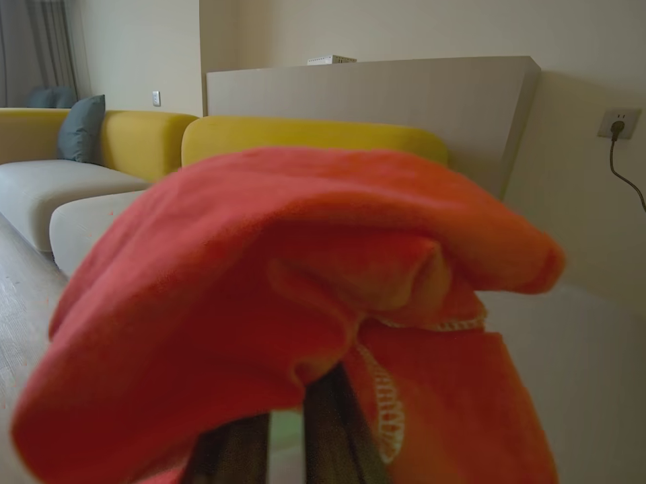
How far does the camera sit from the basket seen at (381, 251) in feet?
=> This photo doesn't show any basket.
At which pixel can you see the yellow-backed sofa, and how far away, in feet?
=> (136, 140), 5.4 ft
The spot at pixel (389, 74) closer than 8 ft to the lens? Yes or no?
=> Yes.
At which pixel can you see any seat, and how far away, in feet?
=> (588, 382), 1.5 ft
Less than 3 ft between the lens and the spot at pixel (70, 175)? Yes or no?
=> No.
